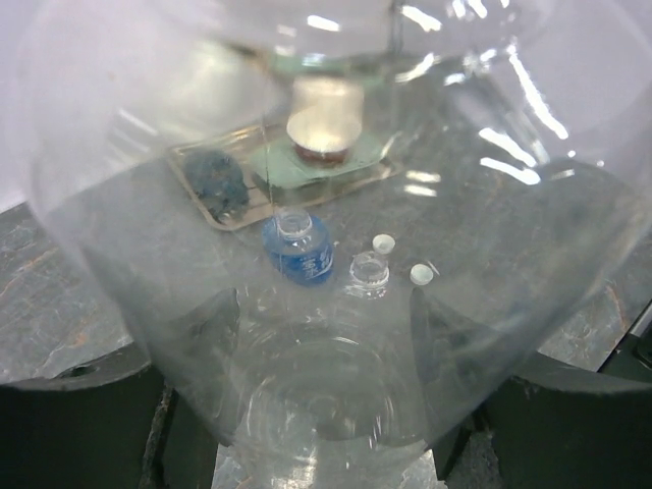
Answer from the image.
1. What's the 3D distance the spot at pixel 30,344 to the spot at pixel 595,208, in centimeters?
89.6 centimeters
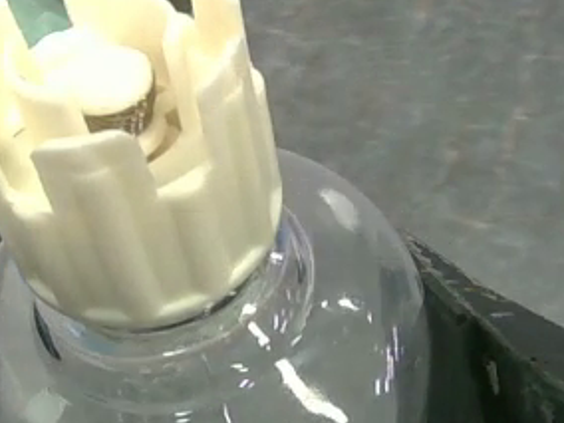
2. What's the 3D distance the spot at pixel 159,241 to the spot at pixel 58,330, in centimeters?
2.4 centimeters
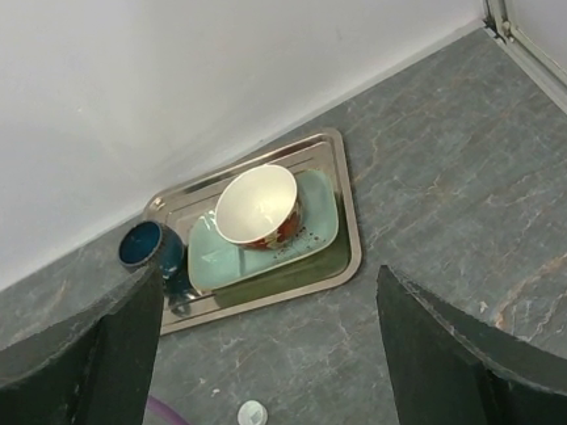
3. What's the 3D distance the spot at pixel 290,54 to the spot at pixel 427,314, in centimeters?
68.4 centimeters
